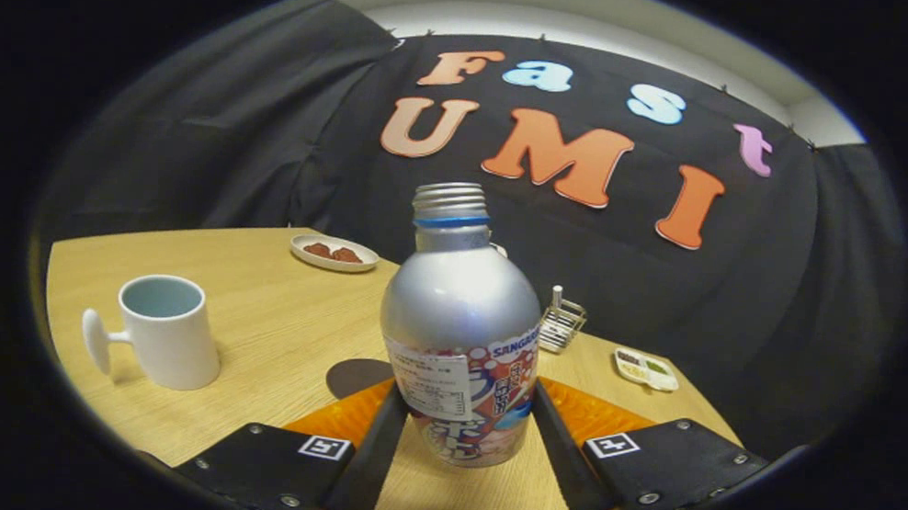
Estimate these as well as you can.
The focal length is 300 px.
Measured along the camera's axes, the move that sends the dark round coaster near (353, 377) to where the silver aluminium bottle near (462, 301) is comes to 113 millimetres right, 109 millimetres up and 182 millimetres back.
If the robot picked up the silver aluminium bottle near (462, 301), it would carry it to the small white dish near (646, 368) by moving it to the right in the frame.
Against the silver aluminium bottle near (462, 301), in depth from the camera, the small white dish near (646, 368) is farther.
